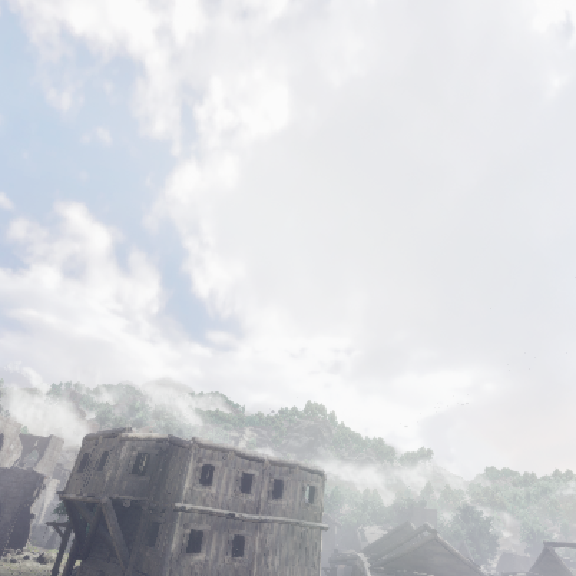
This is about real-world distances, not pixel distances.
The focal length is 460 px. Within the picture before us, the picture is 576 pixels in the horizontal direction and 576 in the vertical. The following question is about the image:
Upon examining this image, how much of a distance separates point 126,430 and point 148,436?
41.8 inches

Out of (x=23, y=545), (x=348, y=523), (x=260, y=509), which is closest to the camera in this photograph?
(x=260, y=509)

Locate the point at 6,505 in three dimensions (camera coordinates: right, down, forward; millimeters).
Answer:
(-24401, 19451, 41535)

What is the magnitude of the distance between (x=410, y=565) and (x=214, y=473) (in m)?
18.0

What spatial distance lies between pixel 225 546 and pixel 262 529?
225 centimetres

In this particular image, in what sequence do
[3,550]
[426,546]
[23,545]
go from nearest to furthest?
[426,546] < [3,550] < [23,545]

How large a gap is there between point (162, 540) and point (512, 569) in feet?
235

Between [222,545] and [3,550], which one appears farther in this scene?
[3,550]

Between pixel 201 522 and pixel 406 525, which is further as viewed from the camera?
pixel 406 525

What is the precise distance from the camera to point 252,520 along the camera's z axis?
22366mm

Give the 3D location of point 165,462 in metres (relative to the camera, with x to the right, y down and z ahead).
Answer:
(-5.84, 8.71, 22.57)

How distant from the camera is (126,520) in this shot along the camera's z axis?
73.3 ft

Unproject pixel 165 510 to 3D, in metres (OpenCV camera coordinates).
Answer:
(-5.35, 10.14, 20.65)

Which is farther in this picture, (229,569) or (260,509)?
(260,509)

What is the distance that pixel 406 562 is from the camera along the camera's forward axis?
30.7 metres

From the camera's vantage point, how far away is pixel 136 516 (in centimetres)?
2184

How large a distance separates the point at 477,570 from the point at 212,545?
20.2 m

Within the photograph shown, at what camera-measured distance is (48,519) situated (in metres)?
64.1

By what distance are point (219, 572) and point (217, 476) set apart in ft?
13.1

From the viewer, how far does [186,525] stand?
20.1 m

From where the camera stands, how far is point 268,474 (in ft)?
78.6

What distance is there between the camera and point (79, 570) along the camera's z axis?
76.4 ft

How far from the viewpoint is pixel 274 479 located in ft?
80.6
